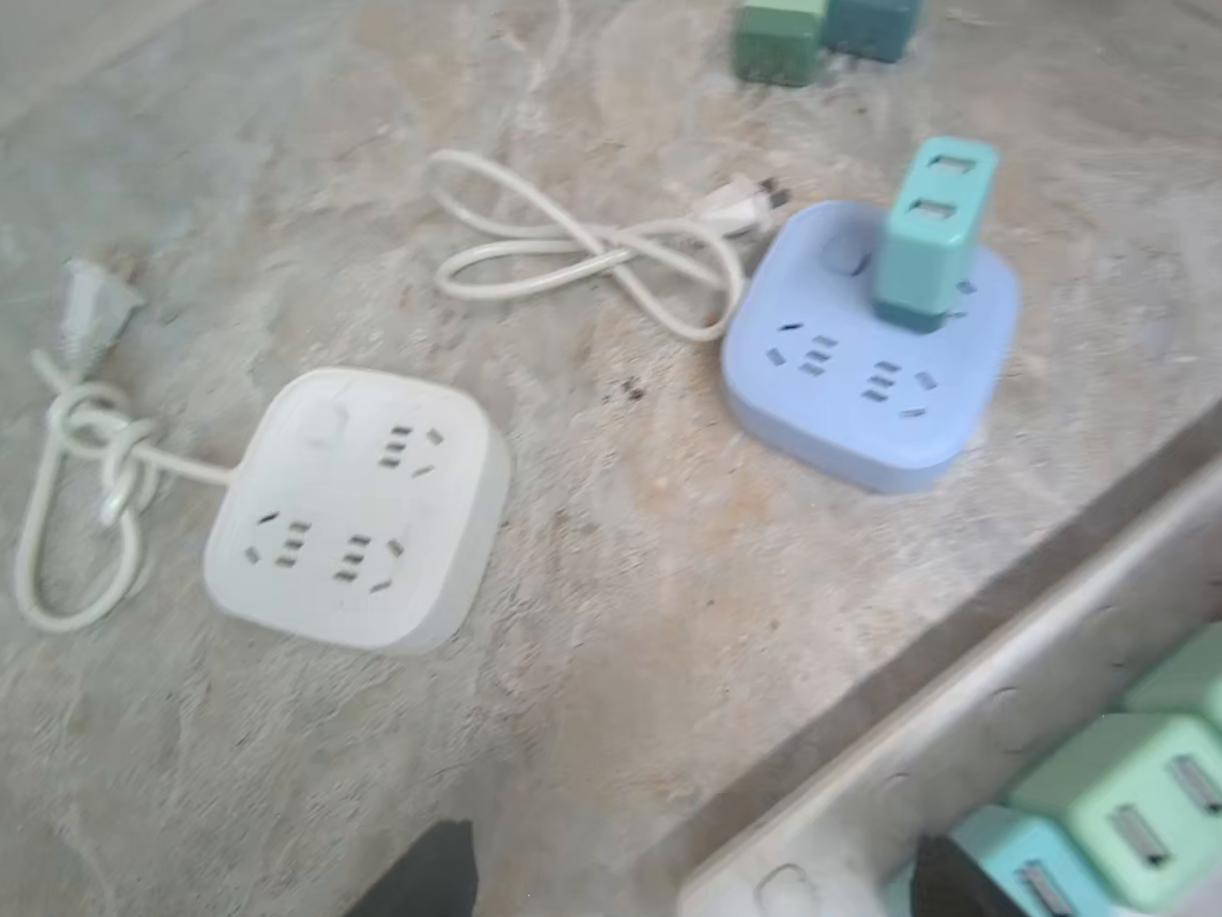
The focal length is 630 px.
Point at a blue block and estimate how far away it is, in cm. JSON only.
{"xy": [1018, 847], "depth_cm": 14.2}
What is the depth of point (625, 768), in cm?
22.7
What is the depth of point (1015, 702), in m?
0.192
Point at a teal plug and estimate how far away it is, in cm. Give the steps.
Position in the image: (931, 225)
Endpoints: (885, 222), (977, 243)
Apparent size = √((977 - 885)² + (243 - 222)²) = 94 px
Actual size ≈ 3.0 cm
Distance = focal length · actual size / apparent size = 630 · 3.0 / 94 = 20.1 cm
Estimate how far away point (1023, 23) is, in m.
0.323
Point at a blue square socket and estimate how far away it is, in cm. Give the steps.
Position in the image: (868, 397)
Endpoints: (747, 295), (991, 395)
Apparent size = √((991 - 747)² + (395 - 295)²) = 264 px
Actual size ≈ 9.8 cm
Distance = focal length · actual size / apparent size = 630 · 9.8 / 264 = 23.4 cm
